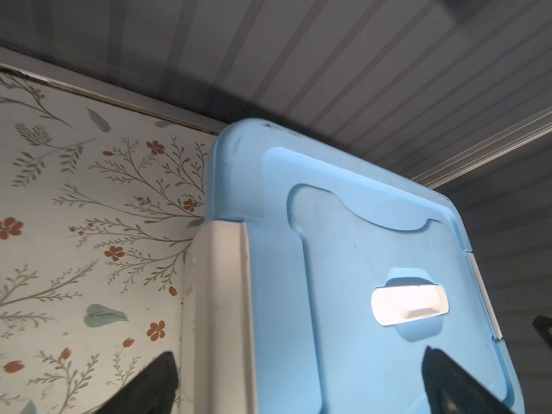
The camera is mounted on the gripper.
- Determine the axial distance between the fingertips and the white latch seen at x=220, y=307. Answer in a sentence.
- Only counting the approach direction, the white latch seen at x=220, y=307 is forward of the fingertip plane by 2.7 cm.
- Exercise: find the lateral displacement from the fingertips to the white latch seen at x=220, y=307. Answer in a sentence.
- For the fingers to line up with the white latch seen at x=220, y=307, the hand should shift 3.6 cm to the left.
